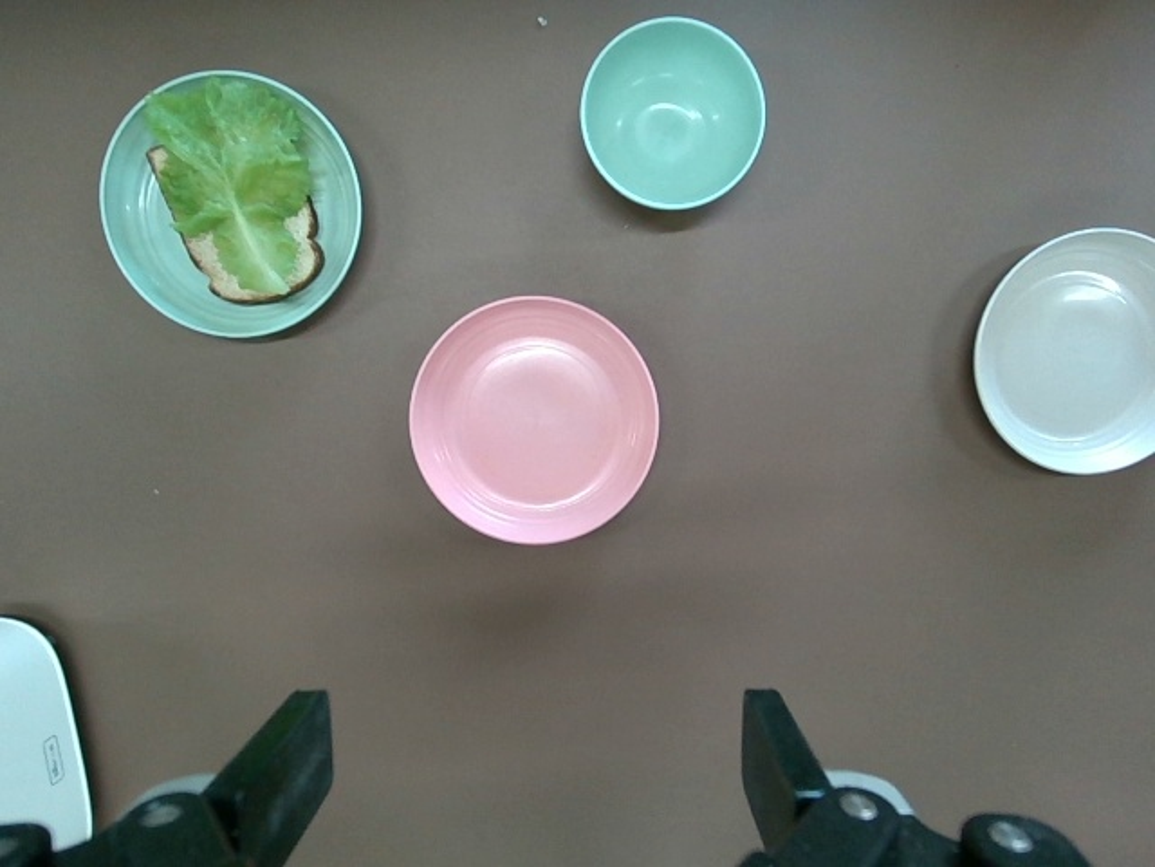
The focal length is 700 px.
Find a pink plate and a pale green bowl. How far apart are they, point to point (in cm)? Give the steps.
Pink plate: at (535, 398), depth ≈ 57.6 cm
Pale green bowl: at (672, 94), depth ≈ 54.2 cm
Gap in the image plane ≈ 25.8 cm
Depth gap = 57.6 − 54.2 = 3.4 cm
Total distance = √(gap in the image plane² + depth gap²) = √(25.8² + 3.4²) = 26.0 cm
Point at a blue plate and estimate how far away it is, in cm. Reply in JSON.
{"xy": [147, 244], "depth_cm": 54.8}
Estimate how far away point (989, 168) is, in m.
0.564
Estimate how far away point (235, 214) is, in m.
0.525
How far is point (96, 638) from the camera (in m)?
0.594
